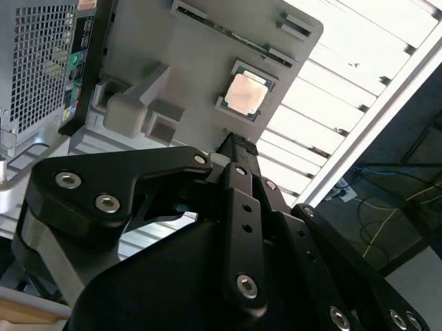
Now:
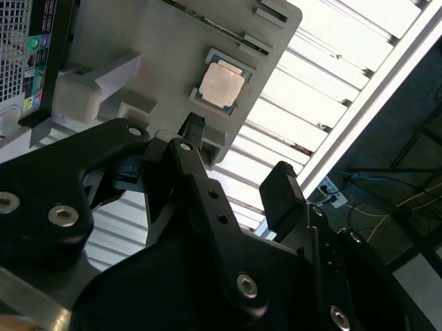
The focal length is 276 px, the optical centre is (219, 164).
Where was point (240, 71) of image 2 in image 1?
[264, 81]
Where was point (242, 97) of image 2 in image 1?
[264, 105]
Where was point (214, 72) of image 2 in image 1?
[239, 82]
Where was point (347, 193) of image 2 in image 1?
[356, 187]
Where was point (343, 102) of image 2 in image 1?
[360, 108]
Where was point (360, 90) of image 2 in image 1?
[377, 96]
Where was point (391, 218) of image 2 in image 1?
[401, 212]
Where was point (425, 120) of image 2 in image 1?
[436, 114]
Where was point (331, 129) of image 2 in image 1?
[348, 133]
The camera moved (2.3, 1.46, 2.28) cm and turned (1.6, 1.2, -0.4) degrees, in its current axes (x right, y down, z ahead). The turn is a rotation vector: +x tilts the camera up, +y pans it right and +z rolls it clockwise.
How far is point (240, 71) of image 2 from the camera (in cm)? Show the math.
Same point in image 1: (264, 81)
Lens distortion: small
With the camera's turn undone = (264, 81) rotated by (-1.6, -1.2, 0.4) degrees = (258, 90)
Disparity in y = 90 - 71 = 19 px
Pixels from centre = 90 - 164 = -74 px
Depth = (focal length * move down - pixels from centre * move ahead) / disparity = (276 * 1.46 - (-74) * 2.28) / 19 = (402.96 - (-168.72)) / 19 = 571.68 / 19 = 30.1 cm
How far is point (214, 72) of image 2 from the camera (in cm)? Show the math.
Same point in image 1: (239, 82)
Lens distortion: small
With the camera's turn undone = (239, 82) rotated by (-1.6, -1.2, 0.4) degrees = (234, 91)
Disparity in x = 234 - 214 = 20 px
Pixels from centre = 234 - 219 = 15 px
Depth = (focal length * move right - pixels from centre * move ahead) / disparity = (276 * 2.3 - 15 * 2.28) / 20 = (634.8 - 34.2) / 20 = 600.6 / 20 = 30.0 cm
